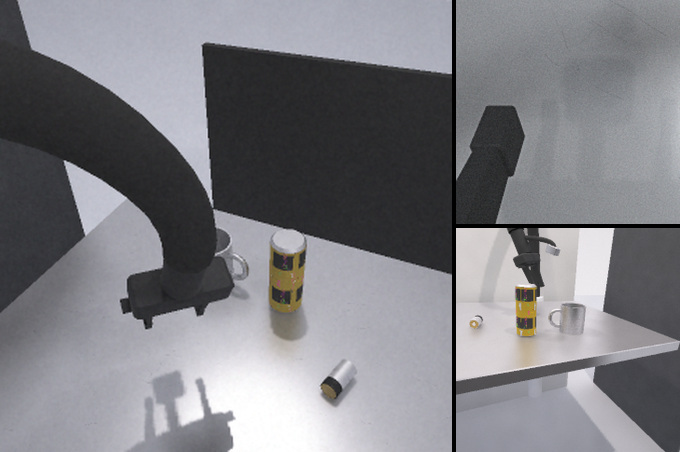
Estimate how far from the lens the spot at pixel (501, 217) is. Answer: around 11.3 inches
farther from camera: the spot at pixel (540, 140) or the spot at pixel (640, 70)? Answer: the spot at pixel (540, 140)
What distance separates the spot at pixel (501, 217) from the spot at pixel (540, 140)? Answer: around 2.7 inches
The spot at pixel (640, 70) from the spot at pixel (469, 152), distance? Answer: around 5.0 inches
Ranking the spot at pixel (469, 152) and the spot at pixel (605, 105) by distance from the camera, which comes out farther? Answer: the spot at pixel (469, 152)
